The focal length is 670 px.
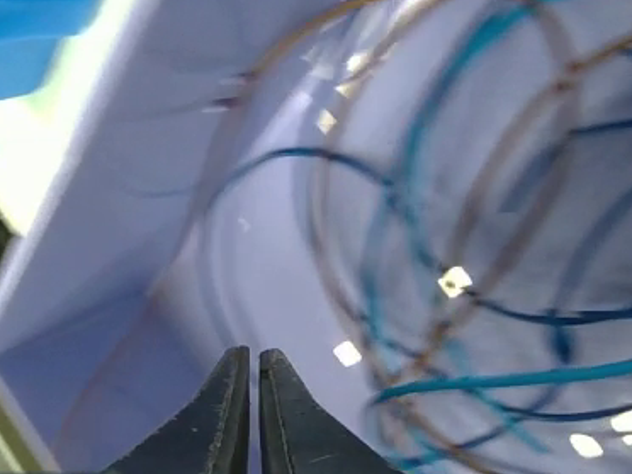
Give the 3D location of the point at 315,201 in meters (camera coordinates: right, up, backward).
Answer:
(-0.001, 0.010, -0.193)

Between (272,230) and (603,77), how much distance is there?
10.0 centimetres

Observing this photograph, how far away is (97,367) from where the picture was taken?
217 millimetres

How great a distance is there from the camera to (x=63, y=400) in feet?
0.664

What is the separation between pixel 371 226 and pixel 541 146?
0.049 meters

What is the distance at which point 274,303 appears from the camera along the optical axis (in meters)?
0.212

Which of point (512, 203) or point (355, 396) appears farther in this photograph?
point (355, 396)

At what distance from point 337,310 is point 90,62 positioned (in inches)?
4.96

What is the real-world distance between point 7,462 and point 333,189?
0.292 meters

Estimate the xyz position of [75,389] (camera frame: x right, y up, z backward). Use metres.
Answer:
(-0.078, -0.050, -0.207)

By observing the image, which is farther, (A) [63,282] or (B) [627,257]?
(A) [63,282]

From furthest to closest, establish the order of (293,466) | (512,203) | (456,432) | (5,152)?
1. (5,152)
2. (456,432)
3. (512,203)
4. (293,466)

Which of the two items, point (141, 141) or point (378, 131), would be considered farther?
point (378, 131)

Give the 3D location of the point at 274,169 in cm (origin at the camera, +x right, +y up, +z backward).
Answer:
(-1.3, 2.0, -19.8)

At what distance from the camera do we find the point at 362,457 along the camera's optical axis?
8.4 cm

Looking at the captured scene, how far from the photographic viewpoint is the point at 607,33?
0.141 m

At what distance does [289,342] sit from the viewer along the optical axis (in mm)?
213

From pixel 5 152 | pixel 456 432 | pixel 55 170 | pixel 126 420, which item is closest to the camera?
pixel 55 170

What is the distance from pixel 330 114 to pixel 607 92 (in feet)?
0.224

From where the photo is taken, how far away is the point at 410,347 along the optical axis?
0.615 feet

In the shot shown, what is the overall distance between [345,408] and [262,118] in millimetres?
92

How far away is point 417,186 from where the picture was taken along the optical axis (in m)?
0.173

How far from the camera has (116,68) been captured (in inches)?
4.87
